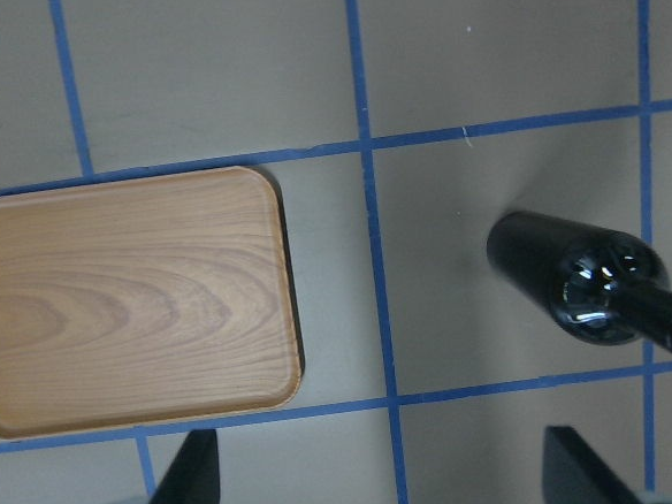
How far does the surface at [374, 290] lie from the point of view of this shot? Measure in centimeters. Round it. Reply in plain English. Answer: The surface at [374, 290] has a depth from the camera of 49cm.
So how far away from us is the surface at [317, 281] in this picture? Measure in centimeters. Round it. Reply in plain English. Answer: The surface at [317, 281] is at a depth of 48cm.
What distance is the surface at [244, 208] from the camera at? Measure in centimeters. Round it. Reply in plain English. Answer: The estimated depth of the surface at [244, 208] from the camera is 47cm.
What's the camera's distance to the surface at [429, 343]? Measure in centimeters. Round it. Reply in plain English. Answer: The surface at [429, 343] is at a depth of 50cm.
